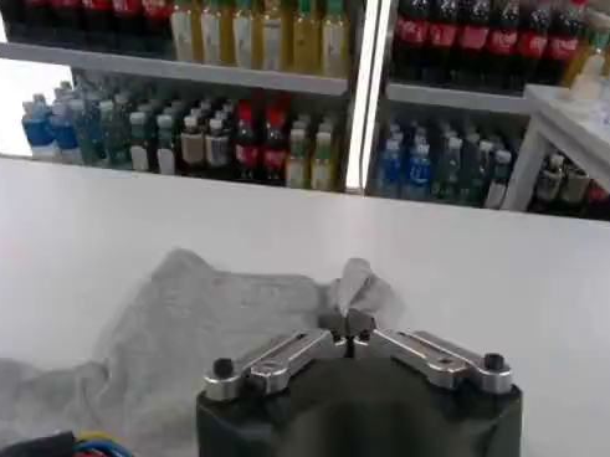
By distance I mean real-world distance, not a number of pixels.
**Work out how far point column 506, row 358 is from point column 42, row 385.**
22.0 cm

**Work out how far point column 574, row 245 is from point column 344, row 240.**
18.1 cm

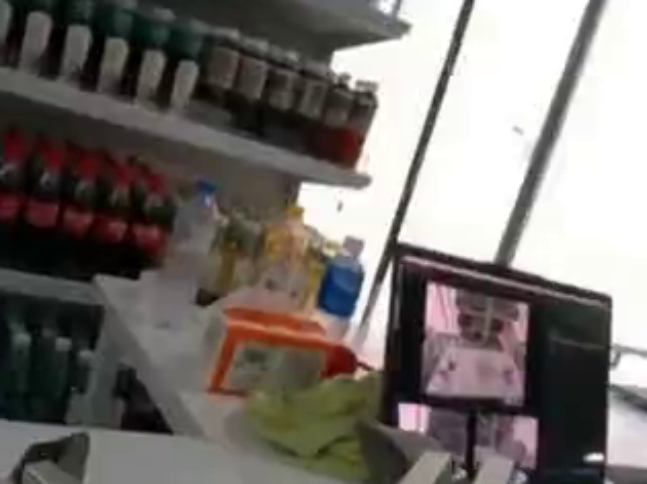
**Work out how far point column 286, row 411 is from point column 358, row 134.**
98.0 cm

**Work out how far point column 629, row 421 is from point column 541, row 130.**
143.0 cm

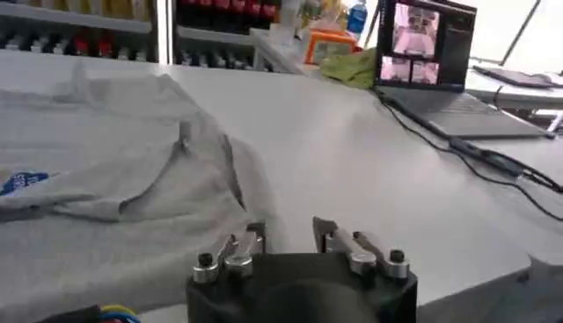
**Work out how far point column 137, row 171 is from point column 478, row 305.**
37.8 cm

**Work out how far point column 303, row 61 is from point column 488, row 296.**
74.1 cm

